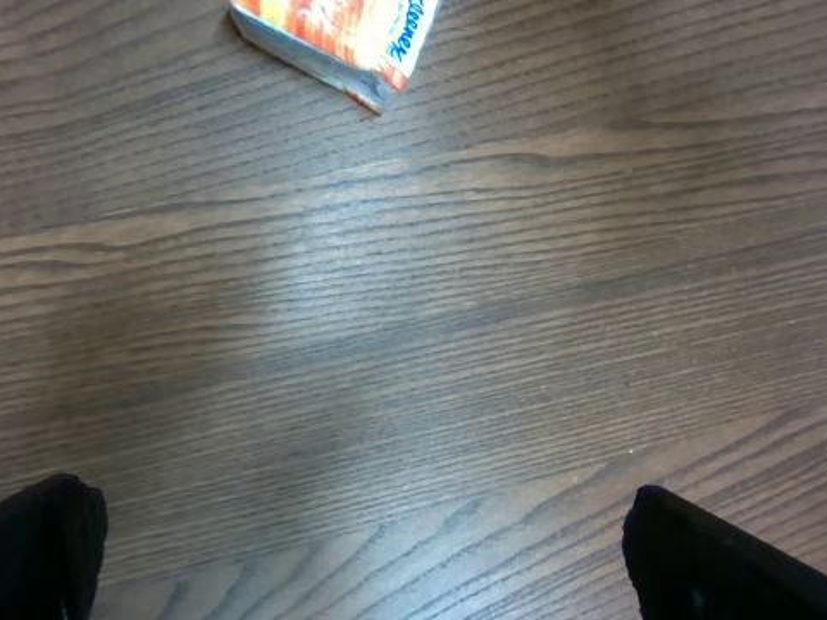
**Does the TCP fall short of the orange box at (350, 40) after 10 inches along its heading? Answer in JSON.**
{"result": false}

